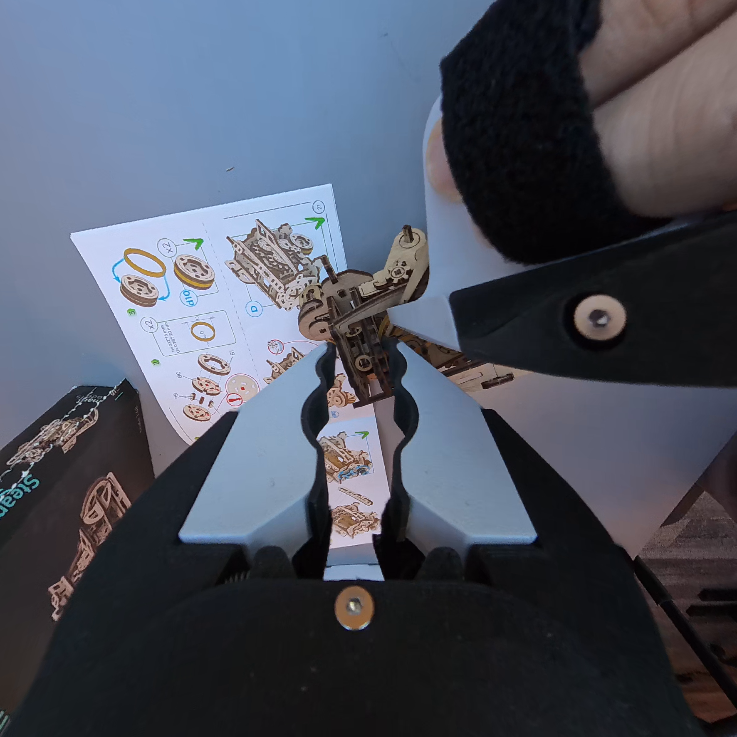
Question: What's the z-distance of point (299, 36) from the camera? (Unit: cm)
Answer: 14.7

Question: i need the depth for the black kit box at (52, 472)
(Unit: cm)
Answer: 15.6

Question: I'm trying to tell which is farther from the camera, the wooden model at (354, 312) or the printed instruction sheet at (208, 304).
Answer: printed instruction sheet

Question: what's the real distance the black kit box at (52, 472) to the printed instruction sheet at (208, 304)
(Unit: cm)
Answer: 11.2

